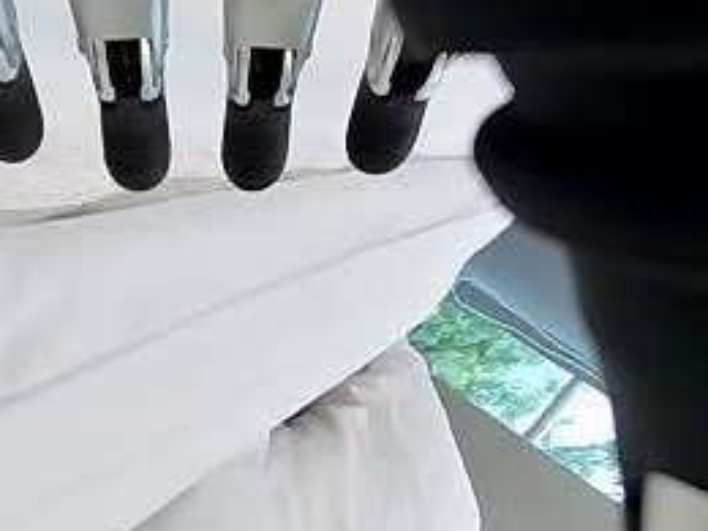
How far is point x=273, y=115 from me, looking through this camera in inches? Reply in plain English.
Answer:
About 6.8 in.
How far is point x=102, y=58 from me, looking through this camera in inches? Reply in plain English.
Answer:
About 5.7 in.
How far is point x=290, y=467 from me, looking through this camera in inches? Reply in plain English.
Answer:
About 24.2 in.
How far is point x=600, y=44 from me, looking through this camera in inches? Reply in plain English.
Answer:
About 2.4 in.
How far is point x=488, y=167 from me, looking through this camera in inches? Reply in plain English.
Answer:
About 3.0 in.
How far is point x=565, y=83 from me, looking through this camera in inches? Reply in plain English.
Answer:
About 2.6 in.
Depth of point x=363, y=417 from the viewer in inches? Reply in plain English.
Answer:
About 29.1 in from the camera.
